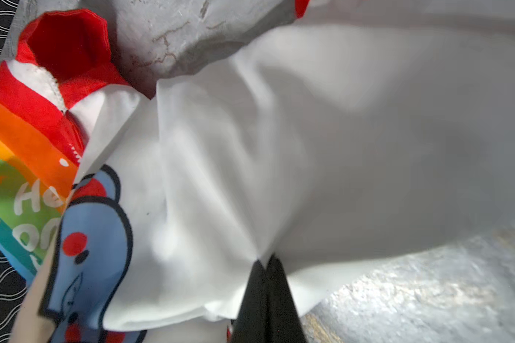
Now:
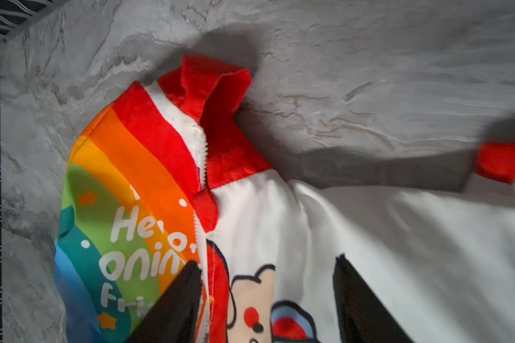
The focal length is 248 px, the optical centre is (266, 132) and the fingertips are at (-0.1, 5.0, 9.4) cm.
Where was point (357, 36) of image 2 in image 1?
out of view
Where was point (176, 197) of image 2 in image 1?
[56, 158]
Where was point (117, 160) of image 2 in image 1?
[3, 137]
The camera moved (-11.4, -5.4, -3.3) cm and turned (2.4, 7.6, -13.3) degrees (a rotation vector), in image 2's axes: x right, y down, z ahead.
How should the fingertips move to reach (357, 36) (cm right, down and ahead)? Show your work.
Match in image 1: out of view, so can't triangulate
Depth ≈ 19.8 cm
Right of the camera ≈ 7.3 cm
Down from the camera ≈ -7.2 cm
From the fingertips = (right, down, depth) − fingertips = (7.3, -7.2, 19.8) − (-0.1, 5.0, 9.4) = (7.4, -12.2, 10.4) cm
Between the fingers? no
